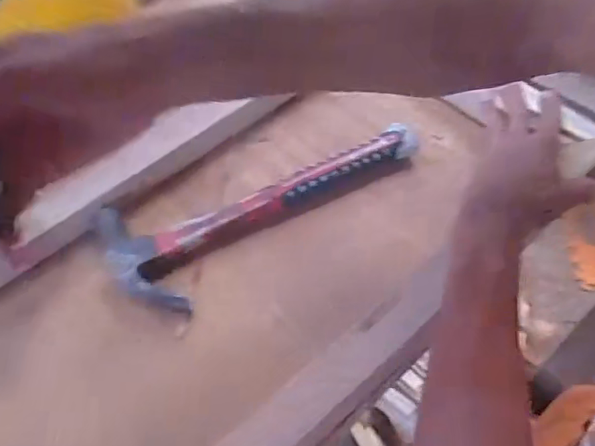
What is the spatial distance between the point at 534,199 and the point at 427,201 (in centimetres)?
13.3

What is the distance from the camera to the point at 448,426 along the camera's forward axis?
0.340 metres

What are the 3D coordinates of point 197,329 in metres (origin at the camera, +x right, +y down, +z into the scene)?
(-0.089, 0.095, 0.469)

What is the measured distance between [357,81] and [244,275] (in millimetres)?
222

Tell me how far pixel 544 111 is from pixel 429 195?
0.141 meters

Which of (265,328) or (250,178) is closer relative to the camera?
(265,328)

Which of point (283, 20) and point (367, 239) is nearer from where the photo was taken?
point (283, 20)

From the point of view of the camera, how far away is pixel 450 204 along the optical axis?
21.08 inches

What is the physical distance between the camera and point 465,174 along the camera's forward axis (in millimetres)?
561

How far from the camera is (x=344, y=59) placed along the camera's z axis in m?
0.335

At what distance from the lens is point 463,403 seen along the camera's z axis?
1.130ft

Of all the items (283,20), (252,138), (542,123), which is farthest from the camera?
(252,138)

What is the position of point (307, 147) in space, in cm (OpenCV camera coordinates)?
(1.1, -8.4, 59.2)

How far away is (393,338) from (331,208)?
166 mm

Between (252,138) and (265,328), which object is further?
(252,138)

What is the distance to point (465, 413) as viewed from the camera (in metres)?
0.341

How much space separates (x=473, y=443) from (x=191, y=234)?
29.8cm

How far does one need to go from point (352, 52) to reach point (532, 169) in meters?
0.208

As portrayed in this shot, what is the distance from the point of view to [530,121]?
527 mm

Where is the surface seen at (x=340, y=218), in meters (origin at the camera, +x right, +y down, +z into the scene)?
(0.043, -0.004, 0.530)

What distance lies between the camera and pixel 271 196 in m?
0.511

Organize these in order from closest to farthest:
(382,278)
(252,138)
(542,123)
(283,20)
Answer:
(283,20), (382,278), (542,123), (252,138)

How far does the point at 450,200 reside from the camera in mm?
539
